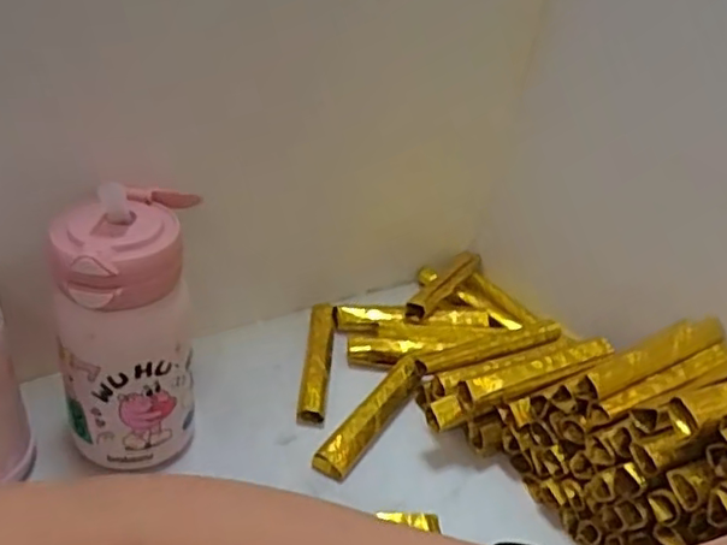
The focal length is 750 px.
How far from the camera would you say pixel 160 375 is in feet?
1.506

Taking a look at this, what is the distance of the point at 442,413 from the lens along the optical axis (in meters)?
0.523

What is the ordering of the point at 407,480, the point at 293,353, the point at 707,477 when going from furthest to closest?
the point at 293,353
the point at 407,480
the point at 707,477

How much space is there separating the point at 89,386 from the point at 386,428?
0.722 ft

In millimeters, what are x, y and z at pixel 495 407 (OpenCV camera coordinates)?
(91, 95, 530)

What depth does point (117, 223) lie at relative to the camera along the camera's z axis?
0.438 meters

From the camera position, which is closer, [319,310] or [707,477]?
[707,477]

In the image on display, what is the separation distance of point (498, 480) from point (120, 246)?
1.008ft

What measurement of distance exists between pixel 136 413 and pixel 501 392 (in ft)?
0.800

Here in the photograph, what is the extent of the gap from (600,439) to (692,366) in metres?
0.100

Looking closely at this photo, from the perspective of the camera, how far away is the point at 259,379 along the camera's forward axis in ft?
1.935

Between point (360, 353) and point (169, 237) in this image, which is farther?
point (360, 353)

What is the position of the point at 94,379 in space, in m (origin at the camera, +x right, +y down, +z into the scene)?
(-0.164, 0.065, 0.448)

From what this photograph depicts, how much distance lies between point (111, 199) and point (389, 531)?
9.83 inches

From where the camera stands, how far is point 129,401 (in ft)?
1.503

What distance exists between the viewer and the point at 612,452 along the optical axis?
458 mm

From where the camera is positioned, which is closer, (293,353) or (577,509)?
(577,509)

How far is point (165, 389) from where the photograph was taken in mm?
467

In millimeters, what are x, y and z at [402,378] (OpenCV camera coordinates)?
(29, 83, 586)

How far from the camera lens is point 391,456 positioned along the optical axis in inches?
21.50

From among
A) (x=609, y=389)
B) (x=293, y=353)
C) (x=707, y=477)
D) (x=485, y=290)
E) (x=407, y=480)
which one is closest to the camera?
(x=707, y=477)

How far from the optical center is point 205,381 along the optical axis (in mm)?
589

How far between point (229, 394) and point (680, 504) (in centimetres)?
32.4
